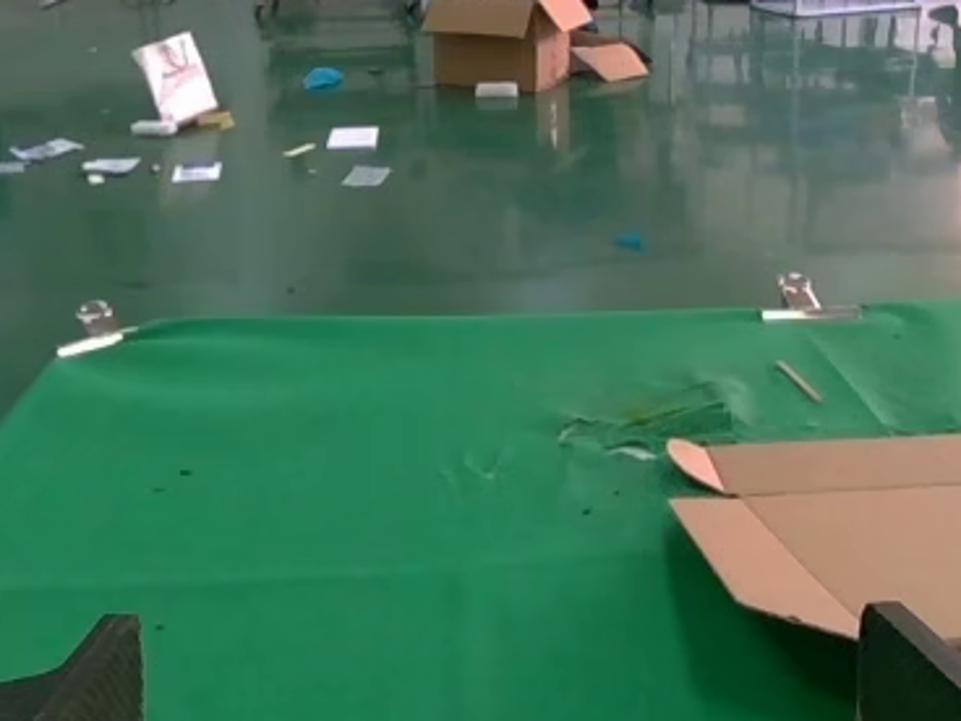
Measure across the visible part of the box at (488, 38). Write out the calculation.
Physical size ≈ 57.2 cm
Edge pixels: (434, 37), (570, 41)
Size in pixels = √((570 - 434)² + (41 - 37)²) = 136 px
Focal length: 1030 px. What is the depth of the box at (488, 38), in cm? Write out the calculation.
Depth = focal length · physical size / size in pixels = 1030 · 57.2 / 136 = 433.2 cm
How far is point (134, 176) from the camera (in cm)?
331.6
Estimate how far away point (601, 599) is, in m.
0.531
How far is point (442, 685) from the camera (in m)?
0.479
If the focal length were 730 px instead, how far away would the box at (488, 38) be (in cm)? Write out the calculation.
Depth = focal length · physical size / size in pixels = 730 · 57.2 / 136 = 307.0 cm
